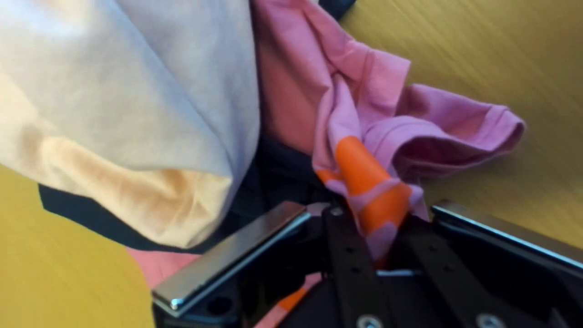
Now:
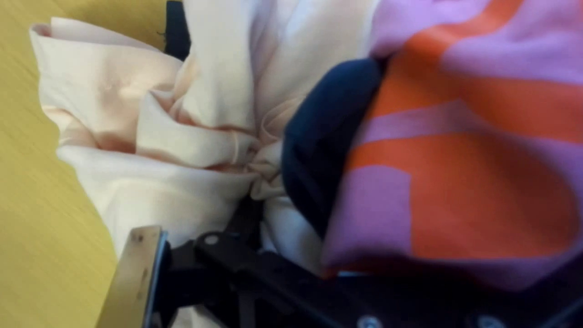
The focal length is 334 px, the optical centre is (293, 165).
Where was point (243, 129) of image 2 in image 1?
out of view
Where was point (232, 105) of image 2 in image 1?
out of view
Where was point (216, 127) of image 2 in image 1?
out of view
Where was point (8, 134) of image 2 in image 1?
out of view
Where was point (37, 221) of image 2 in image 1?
out of view
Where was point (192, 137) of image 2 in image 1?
out of view
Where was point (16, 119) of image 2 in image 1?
out of view
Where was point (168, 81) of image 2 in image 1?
out of view
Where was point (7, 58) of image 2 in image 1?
out of view
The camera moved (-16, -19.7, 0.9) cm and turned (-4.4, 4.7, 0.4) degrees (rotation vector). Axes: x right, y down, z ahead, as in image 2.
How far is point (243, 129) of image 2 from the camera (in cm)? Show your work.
Same point in image 1: out of view, so can't triangulate
Depth by eye ≈ 14.4 cm
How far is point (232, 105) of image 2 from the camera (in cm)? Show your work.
Same point in image 1: out of view, so can't triangulate
Depth by eye ≈ 13.9 cm
